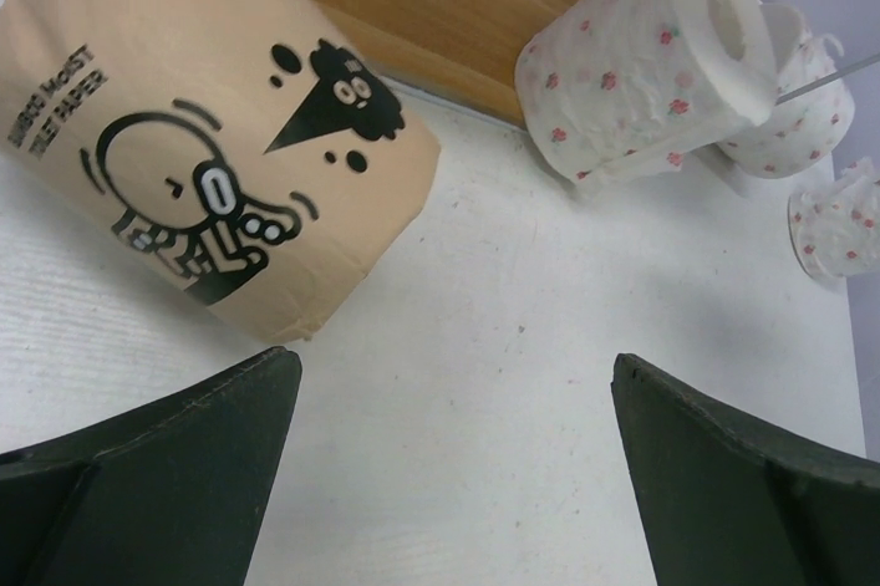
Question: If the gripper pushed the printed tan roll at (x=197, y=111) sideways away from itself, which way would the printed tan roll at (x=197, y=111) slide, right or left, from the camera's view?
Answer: left

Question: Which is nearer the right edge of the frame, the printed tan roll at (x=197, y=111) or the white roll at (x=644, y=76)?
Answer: the white roll

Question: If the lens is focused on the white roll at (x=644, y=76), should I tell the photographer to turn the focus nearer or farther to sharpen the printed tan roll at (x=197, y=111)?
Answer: nearer

